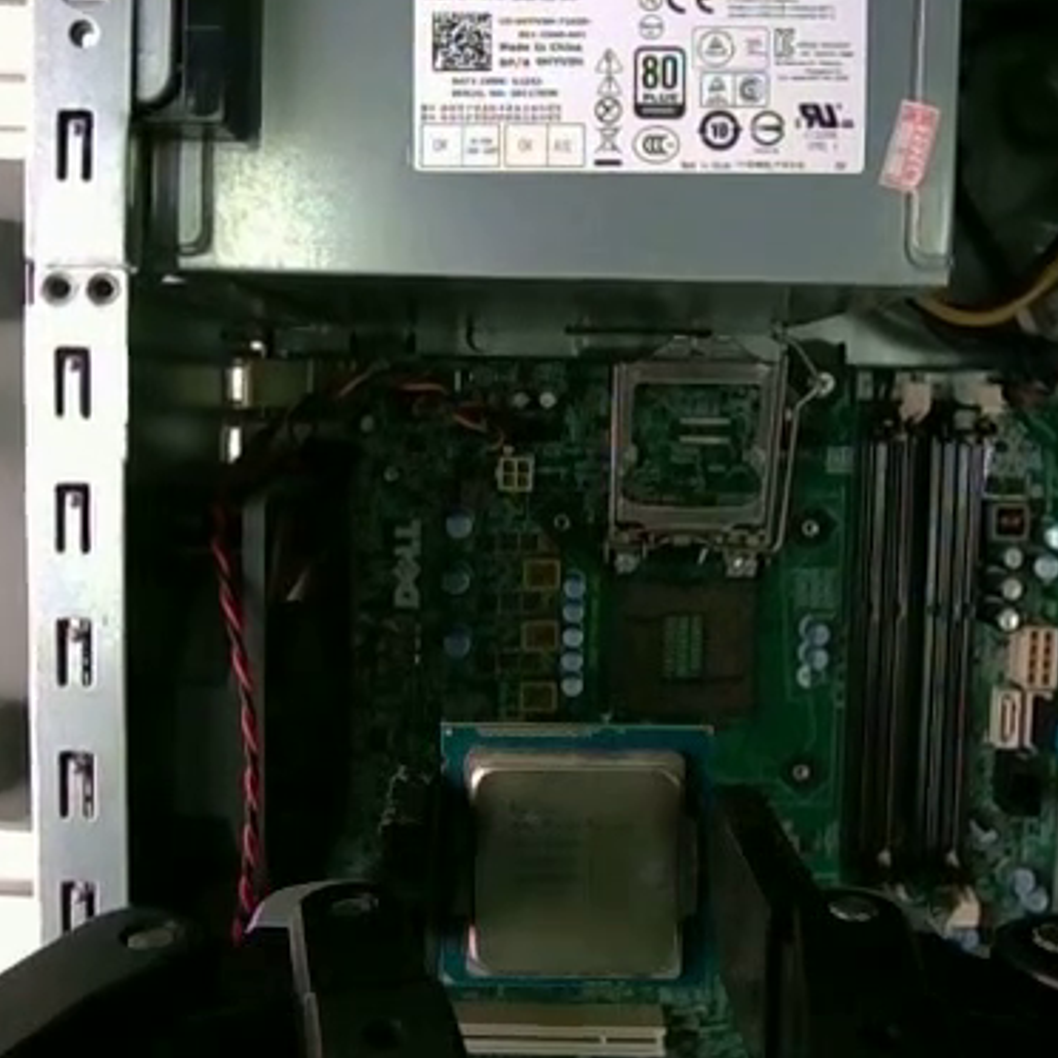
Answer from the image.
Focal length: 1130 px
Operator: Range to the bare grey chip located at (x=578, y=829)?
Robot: 156 millimeters
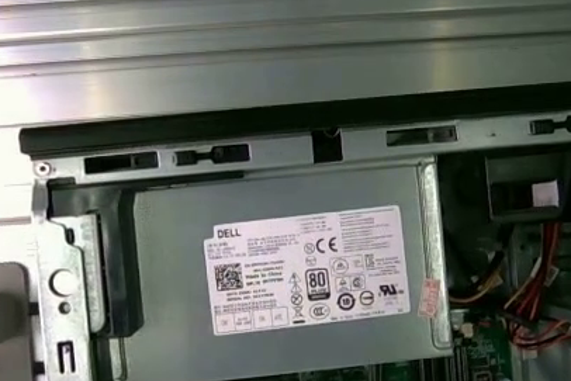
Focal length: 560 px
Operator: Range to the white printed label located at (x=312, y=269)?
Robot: 217 millimeters
